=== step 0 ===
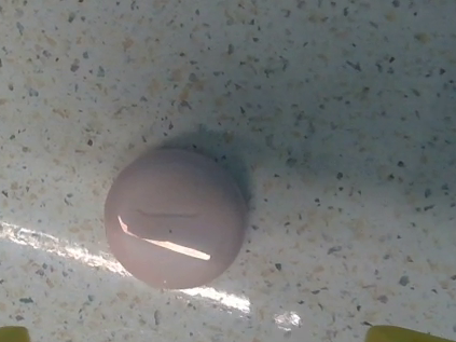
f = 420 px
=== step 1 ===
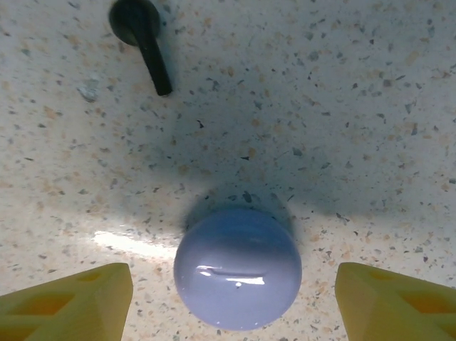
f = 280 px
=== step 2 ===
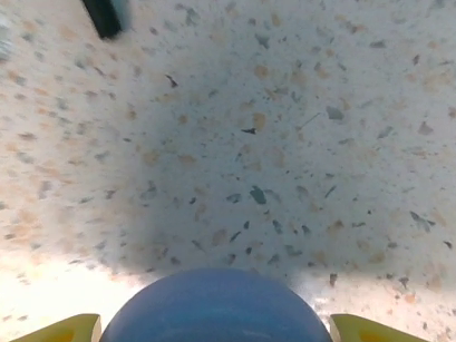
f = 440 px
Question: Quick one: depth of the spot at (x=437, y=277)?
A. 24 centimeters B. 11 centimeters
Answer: B.

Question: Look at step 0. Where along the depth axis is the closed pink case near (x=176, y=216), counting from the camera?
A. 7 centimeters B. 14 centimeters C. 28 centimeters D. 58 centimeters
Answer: B.

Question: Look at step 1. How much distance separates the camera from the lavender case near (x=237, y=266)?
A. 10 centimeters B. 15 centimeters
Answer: A.

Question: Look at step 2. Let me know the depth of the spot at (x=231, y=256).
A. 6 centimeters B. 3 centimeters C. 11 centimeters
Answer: C.

